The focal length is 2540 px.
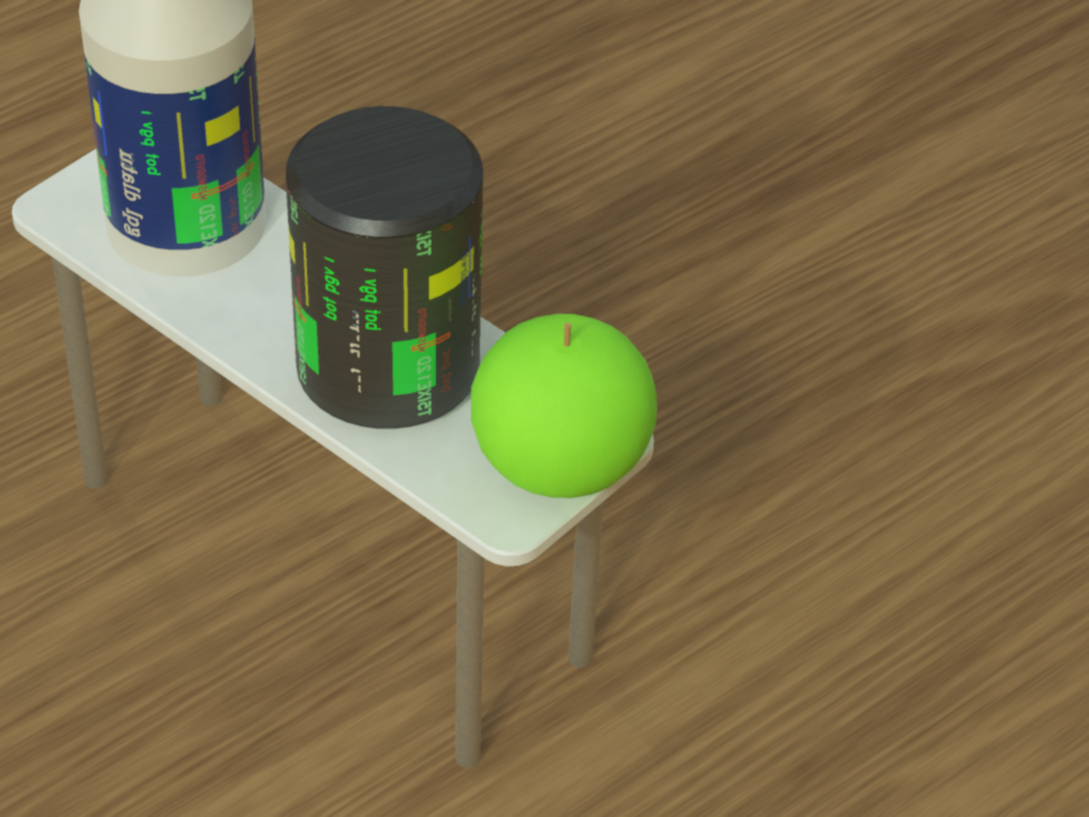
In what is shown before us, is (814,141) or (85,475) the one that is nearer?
(85,475)

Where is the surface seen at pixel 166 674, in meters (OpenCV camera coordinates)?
(-0.166, 0.117, 1.117)

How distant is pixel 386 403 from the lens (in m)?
0.990

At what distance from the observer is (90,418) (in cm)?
115.8

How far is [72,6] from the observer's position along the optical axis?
1446mm

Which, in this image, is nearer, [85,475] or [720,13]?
[85,475]

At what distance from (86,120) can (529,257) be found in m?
0.261

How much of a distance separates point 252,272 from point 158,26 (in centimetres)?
12.9

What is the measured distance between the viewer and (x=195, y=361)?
125.2 cm

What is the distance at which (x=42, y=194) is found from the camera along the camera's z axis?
1.097 meters

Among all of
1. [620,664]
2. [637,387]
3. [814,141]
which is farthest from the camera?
[814,141]

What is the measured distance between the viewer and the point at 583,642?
1114 millimetres

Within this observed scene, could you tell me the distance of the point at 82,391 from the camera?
1145mm

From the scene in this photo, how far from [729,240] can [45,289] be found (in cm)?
35.2

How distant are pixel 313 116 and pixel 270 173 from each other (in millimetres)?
52

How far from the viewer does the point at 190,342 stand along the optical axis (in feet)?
3.405

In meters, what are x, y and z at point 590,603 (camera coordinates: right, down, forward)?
(0.020, 0.084, 1.096)

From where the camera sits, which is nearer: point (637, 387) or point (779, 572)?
point (637, 387)

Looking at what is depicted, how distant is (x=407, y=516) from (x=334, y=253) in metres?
0.269

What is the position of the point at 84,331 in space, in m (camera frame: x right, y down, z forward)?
(-0.203, -0.034, 1.122)

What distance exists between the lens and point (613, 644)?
1136 mm

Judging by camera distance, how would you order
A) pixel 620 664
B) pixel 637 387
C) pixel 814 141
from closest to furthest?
1. pixel 637 387
2. pixel 620 664
3. pixel 814 141

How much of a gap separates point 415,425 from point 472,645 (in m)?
0.095
